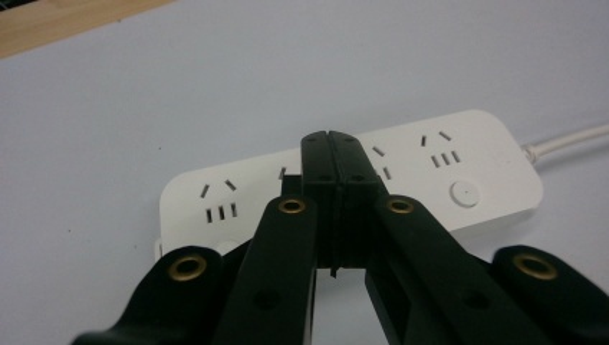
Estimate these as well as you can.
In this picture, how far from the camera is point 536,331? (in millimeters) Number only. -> 46
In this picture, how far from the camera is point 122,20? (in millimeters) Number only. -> 285
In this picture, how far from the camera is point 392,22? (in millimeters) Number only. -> 287
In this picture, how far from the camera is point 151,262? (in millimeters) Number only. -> 179
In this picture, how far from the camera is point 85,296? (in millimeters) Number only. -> 170
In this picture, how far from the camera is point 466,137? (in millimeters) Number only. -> 183
